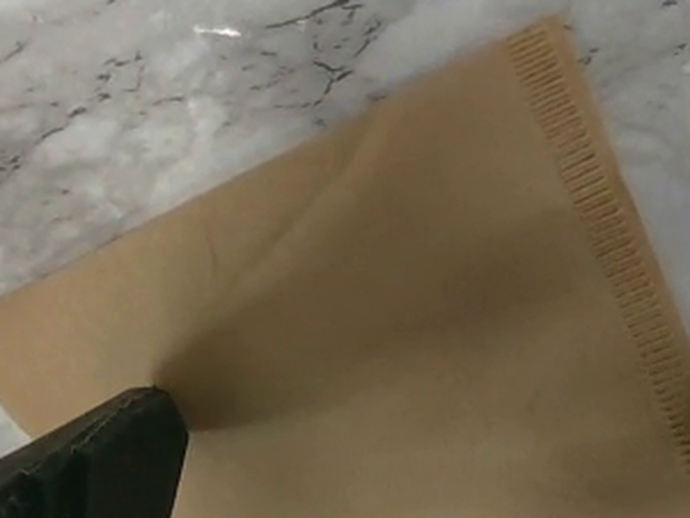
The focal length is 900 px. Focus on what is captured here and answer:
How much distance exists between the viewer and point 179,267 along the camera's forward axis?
6.05 inches

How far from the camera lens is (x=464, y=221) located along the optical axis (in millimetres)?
141

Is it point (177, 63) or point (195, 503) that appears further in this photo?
point (195, 503)

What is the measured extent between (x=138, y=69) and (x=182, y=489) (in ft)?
0.243

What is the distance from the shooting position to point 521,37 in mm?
132

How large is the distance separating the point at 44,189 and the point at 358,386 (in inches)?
2.38

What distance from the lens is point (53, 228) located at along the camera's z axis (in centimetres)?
15.6

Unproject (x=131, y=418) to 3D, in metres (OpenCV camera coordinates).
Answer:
(-0.030, 0.023, 0.133)

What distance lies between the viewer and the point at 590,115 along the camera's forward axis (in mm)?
133

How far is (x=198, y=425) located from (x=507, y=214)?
66 millimetres

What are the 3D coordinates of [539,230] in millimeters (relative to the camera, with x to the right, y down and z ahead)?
(31, -4, 139)

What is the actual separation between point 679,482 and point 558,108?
0.068 metres

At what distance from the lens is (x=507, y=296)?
0.144 m

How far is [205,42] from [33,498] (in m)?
0.071

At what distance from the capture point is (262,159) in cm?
14.6

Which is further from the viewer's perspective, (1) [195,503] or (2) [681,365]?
(1) [195,503]

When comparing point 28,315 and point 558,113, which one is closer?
point 558,113

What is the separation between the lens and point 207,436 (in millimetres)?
162

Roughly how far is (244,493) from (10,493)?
67 millimetres

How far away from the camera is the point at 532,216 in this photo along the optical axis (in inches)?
5.46

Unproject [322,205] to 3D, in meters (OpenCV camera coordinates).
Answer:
(-0.003, -0.008, 0.145)
